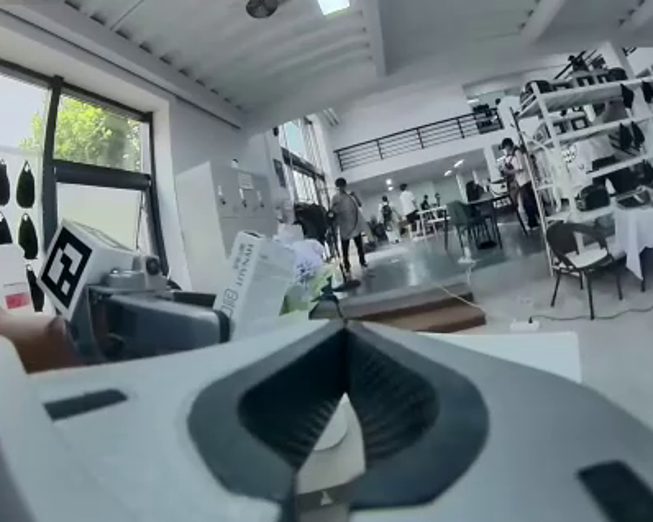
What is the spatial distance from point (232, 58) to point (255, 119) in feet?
3.415

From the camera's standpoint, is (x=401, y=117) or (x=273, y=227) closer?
(x=273, y=227)

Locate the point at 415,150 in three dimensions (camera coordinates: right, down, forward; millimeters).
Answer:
(1554, -1890, 3820)

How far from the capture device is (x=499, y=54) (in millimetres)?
1803

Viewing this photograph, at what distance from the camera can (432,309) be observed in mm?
2444

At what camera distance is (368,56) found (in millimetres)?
2088

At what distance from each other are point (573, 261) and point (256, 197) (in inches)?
112.93

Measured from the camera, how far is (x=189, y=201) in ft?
6.080

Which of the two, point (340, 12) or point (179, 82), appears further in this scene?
point (179, 82)

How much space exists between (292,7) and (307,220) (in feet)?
9.647

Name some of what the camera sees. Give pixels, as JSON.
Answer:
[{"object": "box", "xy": [258, 273]}]

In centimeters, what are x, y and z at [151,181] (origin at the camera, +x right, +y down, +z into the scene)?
(-157.5, -62.8, 191.7)

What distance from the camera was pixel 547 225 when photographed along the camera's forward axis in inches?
85.43

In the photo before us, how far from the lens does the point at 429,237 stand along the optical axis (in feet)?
13.727

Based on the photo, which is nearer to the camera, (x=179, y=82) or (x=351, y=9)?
(x=351, y=9)

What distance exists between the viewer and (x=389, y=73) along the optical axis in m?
2.196

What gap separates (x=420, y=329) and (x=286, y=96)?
9.859ft

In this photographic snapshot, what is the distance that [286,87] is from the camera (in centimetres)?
247.2
